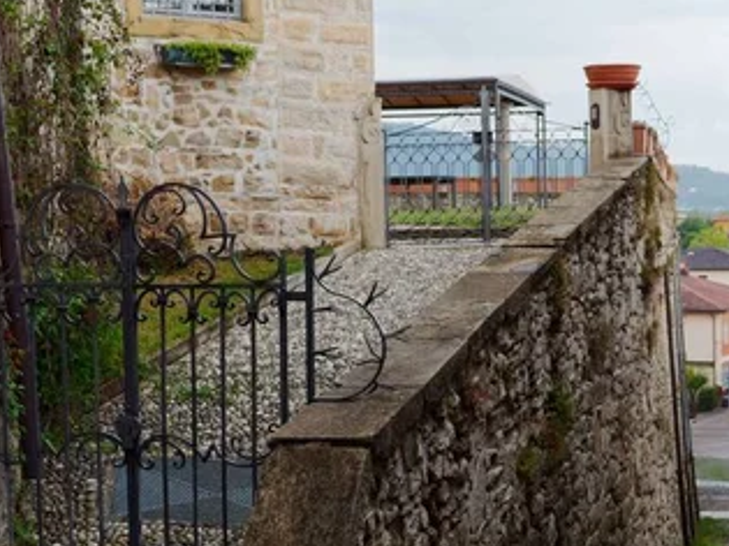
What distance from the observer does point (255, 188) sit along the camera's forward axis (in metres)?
11.0

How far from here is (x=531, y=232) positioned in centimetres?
727

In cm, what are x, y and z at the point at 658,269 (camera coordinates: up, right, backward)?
(3, 216, -1034)

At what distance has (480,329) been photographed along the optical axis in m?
5.51

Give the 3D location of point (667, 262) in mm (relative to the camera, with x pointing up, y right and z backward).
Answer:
(88, 2475, -11498)

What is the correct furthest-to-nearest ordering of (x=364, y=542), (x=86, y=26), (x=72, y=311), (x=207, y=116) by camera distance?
(x=207, y=116) → (x=86, y=26) → (x=72, y=311) → (x=364, y=542)

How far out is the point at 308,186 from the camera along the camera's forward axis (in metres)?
11.1

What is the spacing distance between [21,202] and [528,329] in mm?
2459

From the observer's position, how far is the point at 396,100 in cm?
1547

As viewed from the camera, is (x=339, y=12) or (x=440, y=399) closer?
(x=440, y=399)

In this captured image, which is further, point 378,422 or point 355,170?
point 355,170

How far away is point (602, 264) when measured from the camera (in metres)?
8.13

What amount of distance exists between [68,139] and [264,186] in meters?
3.35

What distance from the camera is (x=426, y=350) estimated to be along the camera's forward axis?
525cm

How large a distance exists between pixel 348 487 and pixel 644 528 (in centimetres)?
549

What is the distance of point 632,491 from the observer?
895 centimetres

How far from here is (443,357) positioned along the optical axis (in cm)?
512

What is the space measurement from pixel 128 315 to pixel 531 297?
2033 mm

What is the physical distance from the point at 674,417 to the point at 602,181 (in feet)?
11.1

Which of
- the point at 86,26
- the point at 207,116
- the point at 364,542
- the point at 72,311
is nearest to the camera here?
the point at 364,542

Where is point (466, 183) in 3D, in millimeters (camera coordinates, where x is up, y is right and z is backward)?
(861, 986, -13780)

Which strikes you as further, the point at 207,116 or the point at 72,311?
the point at 207,116

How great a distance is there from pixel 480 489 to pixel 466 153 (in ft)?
22.9
